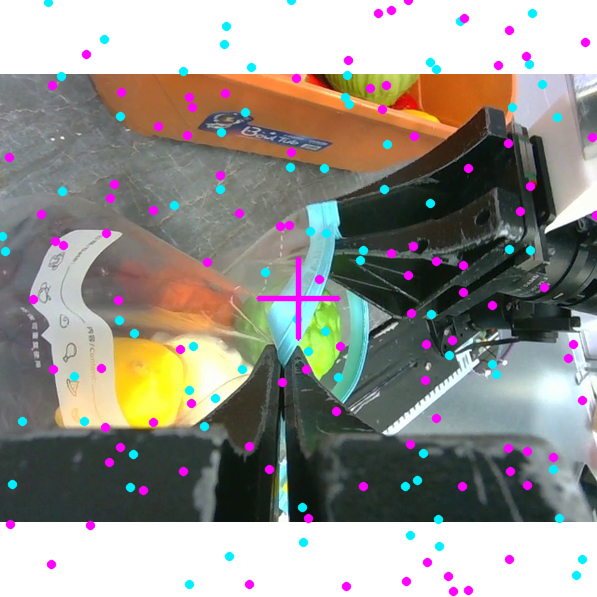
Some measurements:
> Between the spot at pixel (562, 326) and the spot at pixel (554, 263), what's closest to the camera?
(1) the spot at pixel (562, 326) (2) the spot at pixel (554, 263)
(2) the spot at pixel (554, 263)
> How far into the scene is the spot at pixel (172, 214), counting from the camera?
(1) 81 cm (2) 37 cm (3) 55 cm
(2) 37 cm
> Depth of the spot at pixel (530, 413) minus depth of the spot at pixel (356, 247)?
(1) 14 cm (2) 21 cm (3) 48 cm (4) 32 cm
(3) 48 cm
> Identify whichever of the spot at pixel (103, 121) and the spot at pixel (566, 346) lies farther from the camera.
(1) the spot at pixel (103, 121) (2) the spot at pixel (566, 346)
(2) the spot at pixel (566, 346)
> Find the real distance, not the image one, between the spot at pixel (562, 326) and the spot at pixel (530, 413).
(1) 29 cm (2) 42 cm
(1) 29 cm
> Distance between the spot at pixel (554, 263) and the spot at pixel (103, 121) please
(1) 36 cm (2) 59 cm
(1) 36 cm
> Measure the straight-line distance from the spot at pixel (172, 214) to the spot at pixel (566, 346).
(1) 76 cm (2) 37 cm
(1) 76 cm
